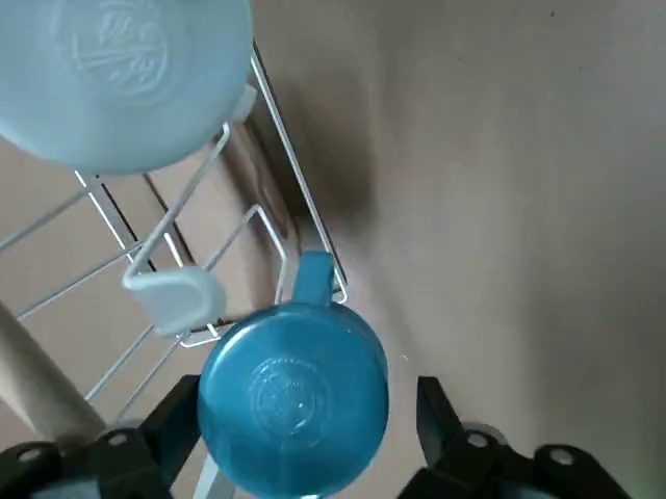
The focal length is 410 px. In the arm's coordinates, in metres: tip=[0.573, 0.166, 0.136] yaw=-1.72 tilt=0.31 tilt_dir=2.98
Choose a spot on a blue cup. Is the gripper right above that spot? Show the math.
Blue cup: at (293, 404)
Where the gripper would land: (313, 385)
Gap right in the image ≈ -0.004 m
Gap up in the image ≈ 0.018 m (as if seen from straight overhead; perspective puts the point's pixel below the landing spot)
Image right, in the arm's axes = (cos(yaw), sin(yaw)) = (cos(-1.72), sin(-1.72)) = (-0.149, -0.989)
Image up, in the arm's axes = (-sin(yaw), cos(yaw)) = (0.989, -0.149)
Move = gap right × image right + gap up × image up = -0.004 × (-0.149, -0.989) + 0.018 × (0.989, -0.149) = (0.018, 0.001) m
Target = tip + move = (0.573, 0.166) + (0.018, 0.001) = (0.591, 0.167) m
Distance to move = √(0.018² + 0.001²) = 0.018 m
Lined up (within 0.02 m)? 0.018 < 0.02, so yes
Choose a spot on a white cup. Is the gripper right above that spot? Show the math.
White cup: at (124, 76)
Where the gripper would land: (313, 385)
Gap right in the image ≈ -0.037 m
Gap up in the image ≈ 0.110 m
Image right, in the arm's axes = (cos(yaw), sin(yaw)) = (cos(-1.72), sin(-1.72)) = (-0.149, -0.989)
Image up, in the arm's axes = (-sin(yaw), cos(yaw)) = (0.989, -0.149)
Move = gap right × image right + gap up × image up = -0.037 × (-0.149, -0.989) + 0.110 × (0.989, -0.149) = (0.114, 0.020) m
Target = tip + move = (0.573, 0.166) + (0.114, 0.020) = (0.687, 0.186) m
Distance to move = √(0.114² + 0.020²) = 0.116 m
Lined up (within 0.02 m)? 0.116 ≥ 0.02, so no
